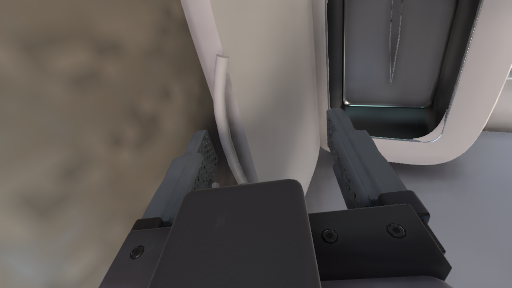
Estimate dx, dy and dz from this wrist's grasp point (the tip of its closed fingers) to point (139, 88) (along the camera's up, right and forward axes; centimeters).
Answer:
(3.8, -10.0, 1.8)

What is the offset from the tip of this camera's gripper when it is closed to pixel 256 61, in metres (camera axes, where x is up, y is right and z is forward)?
(0.047, -0.008, -0.015)

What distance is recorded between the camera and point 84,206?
0.151 metres

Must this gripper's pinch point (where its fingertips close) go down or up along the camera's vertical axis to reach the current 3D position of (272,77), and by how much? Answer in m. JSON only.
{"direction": "up", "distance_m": 0.044}

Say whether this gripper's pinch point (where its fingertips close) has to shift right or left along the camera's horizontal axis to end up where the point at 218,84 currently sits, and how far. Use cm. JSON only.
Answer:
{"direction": "left", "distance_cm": 2.8}

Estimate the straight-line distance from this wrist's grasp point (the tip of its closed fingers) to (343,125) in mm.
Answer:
52

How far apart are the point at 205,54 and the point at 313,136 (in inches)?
8.20

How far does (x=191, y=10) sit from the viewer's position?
106 millimetres

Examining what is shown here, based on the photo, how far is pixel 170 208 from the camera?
10.0 cm

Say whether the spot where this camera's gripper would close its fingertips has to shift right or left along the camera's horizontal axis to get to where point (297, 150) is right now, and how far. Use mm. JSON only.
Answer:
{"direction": "right", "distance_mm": 36}

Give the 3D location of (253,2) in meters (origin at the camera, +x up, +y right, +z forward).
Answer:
(0.084, -0.001, 0.133)

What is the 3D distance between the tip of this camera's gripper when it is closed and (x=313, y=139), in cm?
15.4

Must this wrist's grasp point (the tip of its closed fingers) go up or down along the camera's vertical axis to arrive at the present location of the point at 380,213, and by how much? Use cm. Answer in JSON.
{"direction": "down", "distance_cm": 2.6}

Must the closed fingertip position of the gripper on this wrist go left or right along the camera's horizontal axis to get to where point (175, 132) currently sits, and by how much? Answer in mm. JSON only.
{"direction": "left", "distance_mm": 84}

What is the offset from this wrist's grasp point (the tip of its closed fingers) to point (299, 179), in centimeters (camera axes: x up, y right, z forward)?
(-4.5, 4.1, 9.6)

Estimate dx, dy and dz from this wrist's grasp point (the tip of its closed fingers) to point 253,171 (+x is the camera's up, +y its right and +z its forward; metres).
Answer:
(-0.024, -0.010, -0.001)

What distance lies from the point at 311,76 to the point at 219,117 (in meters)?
0.168

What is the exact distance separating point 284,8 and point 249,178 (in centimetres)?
13.4

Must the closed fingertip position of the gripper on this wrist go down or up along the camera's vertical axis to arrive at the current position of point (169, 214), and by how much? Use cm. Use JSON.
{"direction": "down", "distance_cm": 3.6}

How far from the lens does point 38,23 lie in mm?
122
